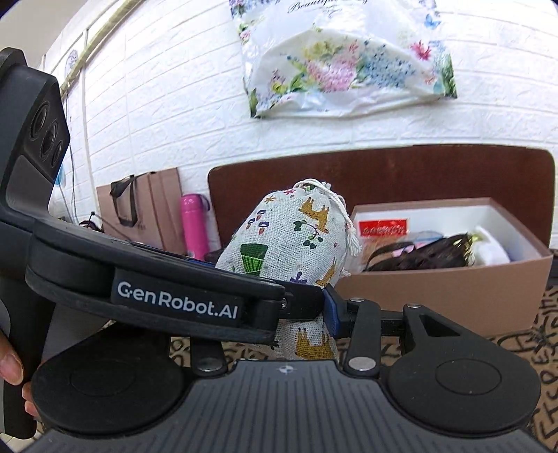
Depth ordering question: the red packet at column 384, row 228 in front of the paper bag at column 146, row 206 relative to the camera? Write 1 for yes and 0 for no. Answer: 1
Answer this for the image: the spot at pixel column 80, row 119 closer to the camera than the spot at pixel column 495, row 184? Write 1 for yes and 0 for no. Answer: 0
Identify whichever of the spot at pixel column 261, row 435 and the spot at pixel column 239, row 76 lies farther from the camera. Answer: The more distant is the spot at pixel column 239, row 76.
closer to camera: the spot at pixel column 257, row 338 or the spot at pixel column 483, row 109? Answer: The spot at pixel column 257, row 338 is closer.
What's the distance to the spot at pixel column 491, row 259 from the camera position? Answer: The spot at pixel column 491, row 259 sits about 27.7 cm away.
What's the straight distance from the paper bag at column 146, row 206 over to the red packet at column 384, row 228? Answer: Straight line: 59.7 cm.
